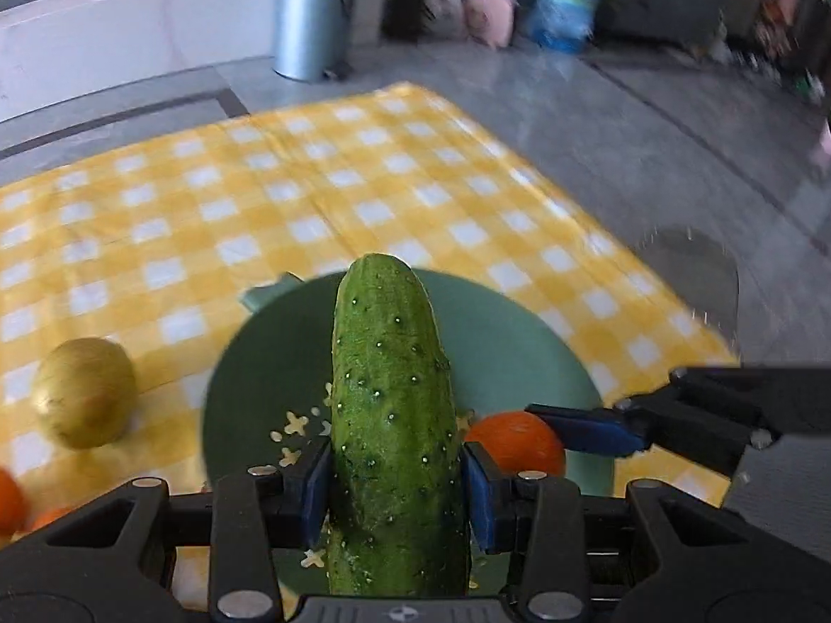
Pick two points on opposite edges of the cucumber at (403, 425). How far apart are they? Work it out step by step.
Actual size ≈ 3.3 cm
Opposite edges: (331, 425), (458, 425)
Size in pixels = 458 − 331 = 127 px
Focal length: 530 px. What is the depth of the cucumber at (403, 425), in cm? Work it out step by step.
Depth = focal length × actual size / size in pixels = 530 × 3.3 / 127 = 13.8 cm
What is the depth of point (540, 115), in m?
1.582
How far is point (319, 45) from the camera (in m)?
1.396
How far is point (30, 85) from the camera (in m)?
1.157
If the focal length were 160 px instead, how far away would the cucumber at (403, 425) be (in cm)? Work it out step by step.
Depth = focal length × actual size / size in pixels = 160 × 3.3 / 127 = 4.2 cm
